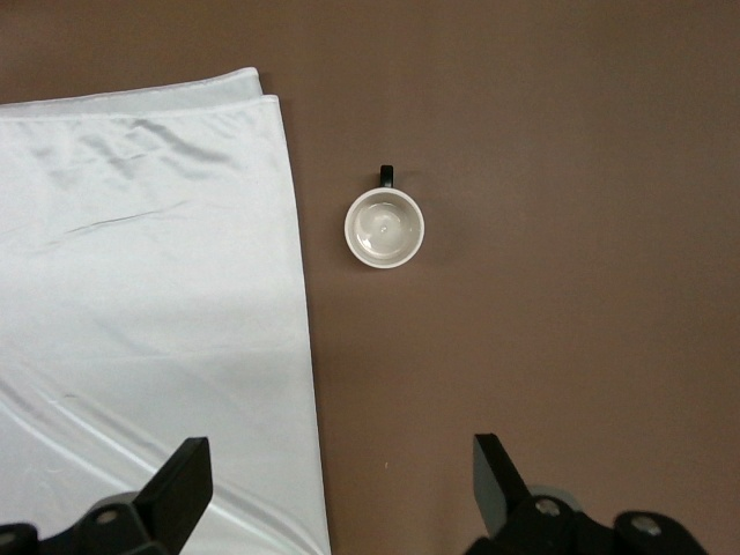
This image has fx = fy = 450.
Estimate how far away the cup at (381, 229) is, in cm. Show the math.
Physical size ≈ 10.4 cm
Edge pixels: (359, 259), (408, 197)
Size in pixels = √((408 - 359)² + (259 - 197)²) = 79 px
Depth = focal length × physical size / size in pixels = 450 × 10.4 / 79 = 59.2 cm
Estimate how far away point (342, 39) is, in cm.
59.0
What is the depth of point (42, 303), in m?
0.63
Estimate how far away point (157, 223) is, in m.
0.62
